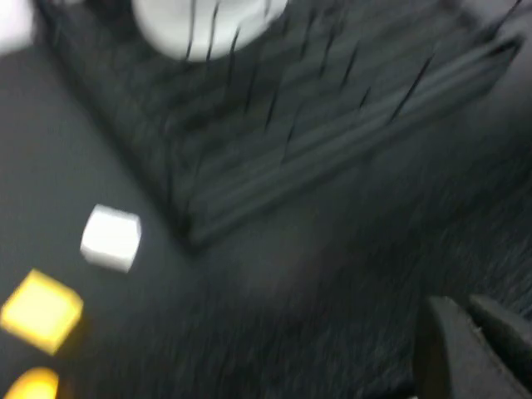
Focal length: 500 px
the white charger @ (113, 232) z distance from camera = 40.3cm
estimated width of the white charger @ (113, 232) = 4.3cm
